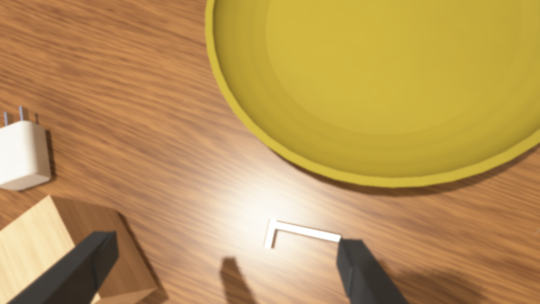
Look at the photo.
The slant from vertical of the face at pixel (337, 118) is 90 deg.
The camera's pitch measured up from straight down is 18 deg.
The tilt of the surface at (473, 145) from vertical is 60 deg.
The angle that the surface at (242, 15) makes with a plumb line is 65 deg.
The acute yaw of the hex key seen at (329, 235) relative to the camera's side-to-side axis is 12 deg.
